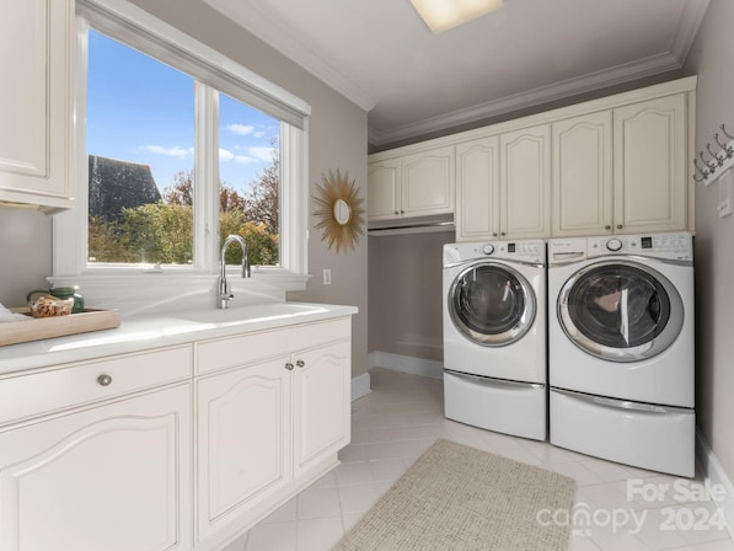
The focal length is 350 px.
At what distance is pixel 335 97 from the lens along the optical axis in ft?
9.00

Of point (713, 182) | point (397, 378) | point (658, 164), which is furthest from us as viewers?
point (397, 378)

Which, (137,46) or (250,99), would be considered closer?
(137,46)

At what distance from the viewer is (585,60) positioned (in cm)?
252

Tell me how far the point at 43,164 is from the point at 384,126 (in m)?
3.04

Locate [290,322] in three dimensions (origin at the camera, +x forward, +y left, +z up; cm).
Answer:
(152, 34, -21)

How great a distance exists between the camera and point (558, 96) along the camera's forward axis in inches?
114

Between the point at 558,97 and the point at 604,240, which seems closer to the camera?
the point at 604,240

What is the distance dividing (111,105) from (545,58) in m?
2.70

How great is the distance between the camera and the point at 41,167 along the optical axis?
1.05 m

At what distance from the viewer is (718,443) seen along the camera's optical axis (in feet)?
5.53

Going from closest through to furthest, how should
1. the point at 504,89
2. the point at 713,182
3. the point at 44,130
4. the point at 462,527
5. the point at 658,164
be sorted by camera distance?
1. the point at 44,130
2. the point at 462,527
3. the point at 713,182
4. the point at 658,164
5. the point at 504,89

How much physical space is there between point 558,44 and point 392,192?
60.6 inches

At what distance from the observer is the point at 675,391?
182cm

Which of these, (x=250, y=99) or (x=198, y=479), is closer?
(x=198, y=479)

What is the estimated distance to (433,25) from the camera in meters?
2.10

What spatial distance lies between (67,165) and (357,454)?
6.32 feet

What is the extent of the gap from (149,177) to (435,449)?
7.17 ft

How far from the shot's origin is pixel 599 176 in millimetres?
2316

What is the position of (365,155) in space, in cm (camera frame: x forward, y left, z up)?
(309, 1, 107)

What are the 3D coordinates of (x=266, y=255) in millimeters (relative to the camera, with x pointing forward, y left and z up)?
(2323, 679, 137)

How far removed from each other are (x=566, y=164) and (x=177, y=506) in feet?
9.22

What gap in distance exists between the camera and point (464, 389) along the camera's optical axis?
2.46m
